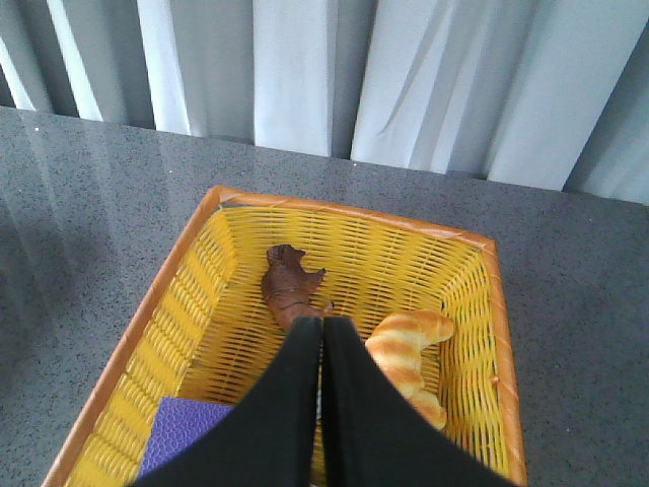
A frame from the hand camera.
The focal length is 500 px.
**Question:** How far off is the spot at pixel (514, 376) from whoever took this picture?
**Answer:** around 0.380 metres

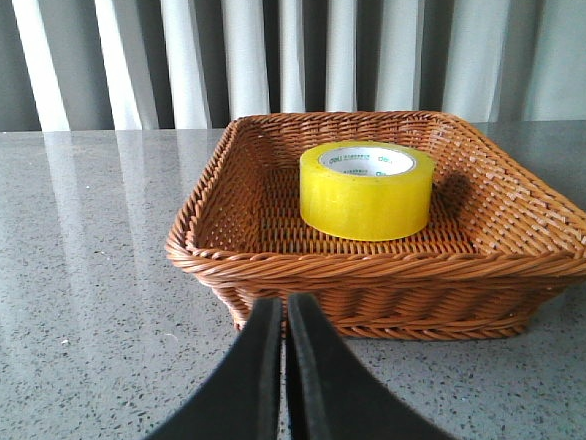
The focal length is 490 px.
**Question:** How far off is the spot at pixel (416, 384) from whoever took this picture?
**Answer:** around 0.268 metres

